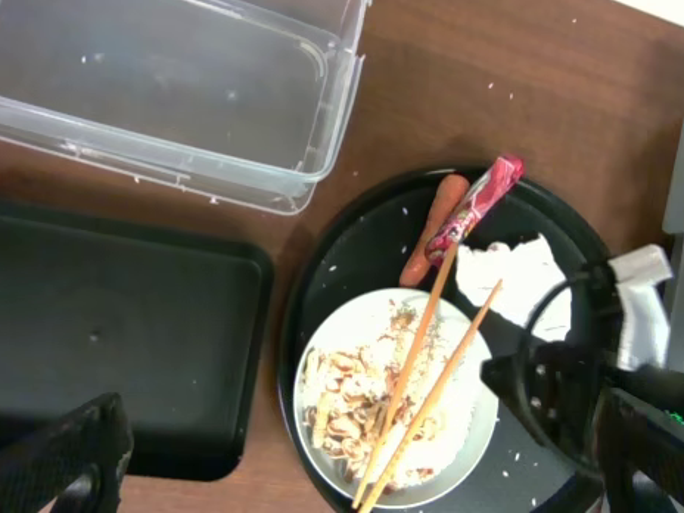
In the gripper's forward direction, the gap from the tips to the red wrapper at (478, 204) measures 14 inches.
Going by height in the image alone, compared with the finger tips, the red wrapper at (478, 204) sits higher.
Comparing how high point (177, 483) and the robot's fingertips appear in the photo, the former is lower.
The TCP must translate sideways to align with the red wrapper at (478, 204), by 4 inches to the right.
